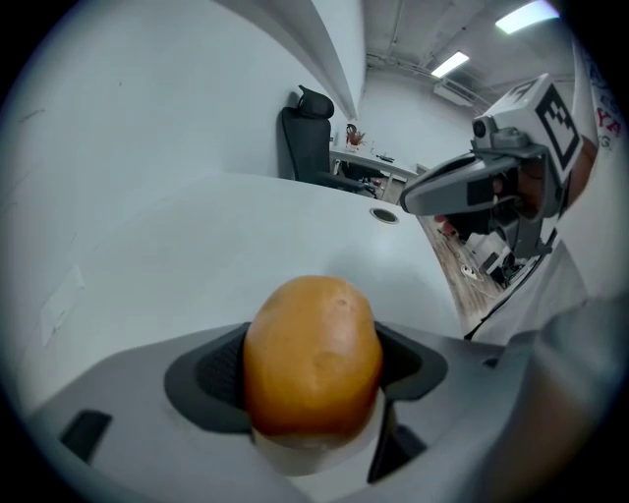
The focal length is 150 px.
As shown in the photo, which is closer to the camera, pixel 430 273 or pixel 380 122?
pixel 430 273

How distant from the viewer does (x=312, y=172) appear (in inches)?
34.77

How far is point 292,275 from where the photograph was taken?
0.15 metres

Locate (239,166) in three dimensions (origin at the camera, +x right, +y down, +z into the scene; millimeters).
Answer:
(-281, -320, 481)

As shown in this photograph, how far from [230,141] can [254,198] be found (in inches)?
12.93

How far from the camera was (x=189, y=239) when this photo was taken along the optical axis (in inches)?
6.79

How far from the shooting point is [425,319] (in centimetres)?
12.7

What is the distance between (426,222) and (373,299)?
9.213ft

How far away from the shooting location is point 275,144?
0.65 m

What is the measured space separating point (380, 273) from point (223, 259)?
0.19 m

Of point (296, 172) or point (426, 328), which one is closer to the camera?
point (426, 328)

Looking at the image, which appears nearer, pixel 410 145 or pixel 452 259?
pixel 452 259

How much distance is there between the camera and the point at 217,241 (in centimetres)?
17.7

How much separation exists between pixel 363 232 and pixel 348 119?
11.126 feet

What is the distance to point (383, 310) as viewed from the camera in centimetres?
13.3

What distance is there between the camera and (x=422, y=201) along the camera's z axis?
10.9cm

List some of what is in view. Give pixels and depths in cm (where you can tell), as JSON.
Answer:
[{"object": "plate", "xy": [315, 453]}, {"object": "food", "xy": [313, 355], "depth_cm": 6.4}]

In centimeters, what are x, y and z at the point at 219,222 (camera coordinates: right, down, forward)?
(-14.7, -4.5, 20.7)
